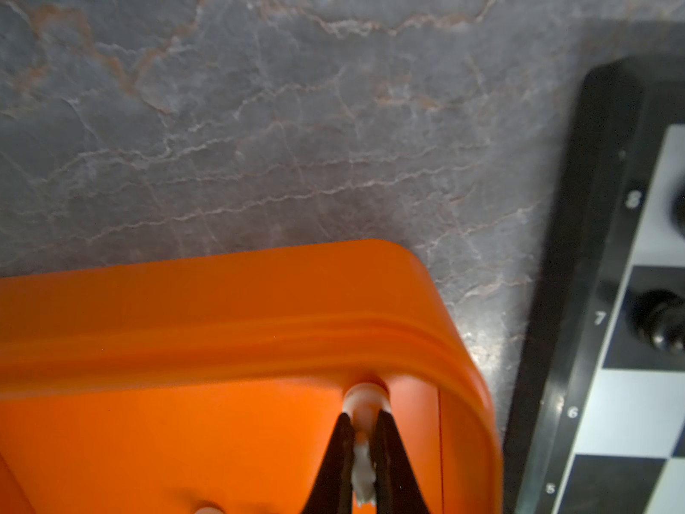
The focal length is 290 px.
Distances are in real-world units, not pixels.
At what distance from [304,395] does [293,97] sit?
9.6 cm

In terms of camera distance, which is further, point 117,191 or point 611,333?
point 117,191

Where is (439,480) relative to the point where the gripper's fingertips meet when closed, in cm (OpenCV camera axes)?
(3.4, 3.5, 2.3)

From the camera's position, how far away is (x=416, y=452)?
11.4 centimetres

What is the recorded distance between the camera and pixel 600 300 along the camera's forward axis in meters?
0.076

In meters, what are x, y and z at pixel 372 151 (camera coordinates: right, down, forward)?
(0.009, -0.030, 0.088)

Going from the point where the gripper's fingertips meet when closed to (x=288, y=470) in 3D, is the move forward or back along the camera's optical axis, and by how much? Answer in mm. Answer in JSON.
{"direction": "forward", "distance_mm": 29}

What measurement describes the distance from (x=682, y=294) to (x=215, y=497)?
0.606 ft

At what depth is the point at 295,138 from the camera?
0.089 m

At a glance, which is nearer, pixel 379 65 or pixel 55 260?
pixel 379 65

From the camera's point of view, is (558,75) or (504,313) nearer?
(558,75)

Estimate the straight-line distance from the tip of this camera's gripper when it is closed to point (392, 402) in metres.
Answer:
0.020

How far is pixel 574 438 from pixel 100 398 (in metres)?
0.175

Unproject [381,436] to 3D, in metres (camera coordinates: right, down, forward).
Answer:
(0.011, 0.047, 0.079)

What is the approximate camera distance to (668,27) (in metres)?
0.071

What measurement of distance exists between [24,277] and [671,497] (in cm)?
23.8

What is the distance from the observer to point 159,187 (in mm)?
98

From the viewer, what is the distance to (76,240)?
0.106 m

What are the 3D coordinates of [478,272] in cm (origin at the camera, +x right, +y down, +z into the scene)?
(4.7, 0.5, 9.4)

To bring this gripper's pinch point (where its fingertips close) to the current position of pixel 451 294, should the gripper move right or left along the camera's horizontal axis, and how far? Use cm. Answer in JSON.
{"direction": "right", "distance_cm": 3.1}

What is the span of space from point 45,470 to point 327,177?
17.1 centimetres

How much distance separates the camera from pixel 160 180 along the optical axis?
0.319ft

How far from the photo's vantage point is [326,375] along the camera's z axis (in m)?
0.107

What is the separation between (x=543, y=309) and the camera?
9.0cm
